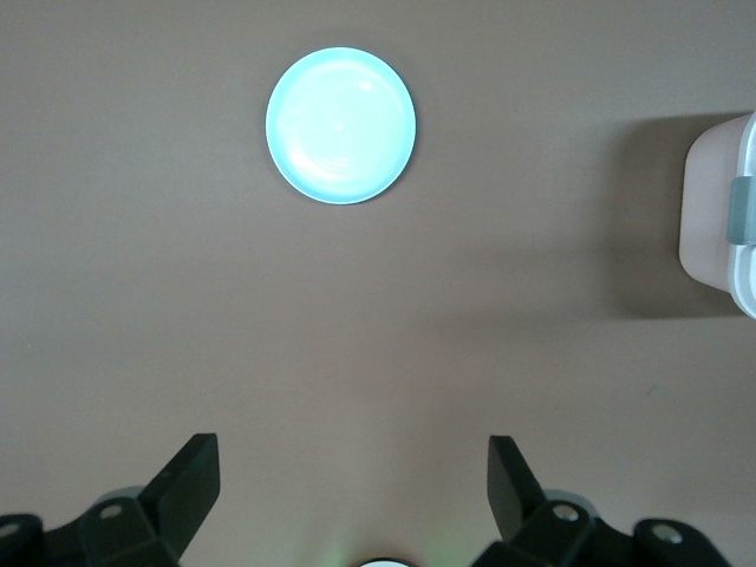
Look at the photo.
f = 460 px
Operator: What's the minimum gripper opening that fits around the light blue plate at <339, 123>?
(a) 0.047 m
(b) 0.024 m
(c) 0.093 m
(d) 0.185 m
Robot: (d) 0.185 m
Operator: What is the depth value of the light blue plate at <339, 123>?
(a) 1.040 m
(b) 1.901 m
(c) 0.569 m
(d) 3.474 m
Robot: (c) 0.569 m
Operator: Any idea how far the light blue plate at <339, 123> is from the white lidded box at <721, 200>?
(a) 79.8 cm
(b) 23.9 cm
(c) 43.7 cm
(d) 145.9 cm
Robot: (c) 43.7 cm
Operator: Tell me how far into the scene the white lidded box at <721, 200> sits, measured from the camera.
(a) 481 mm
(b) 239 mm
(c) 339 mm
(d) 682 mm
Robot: (a) 481 mm
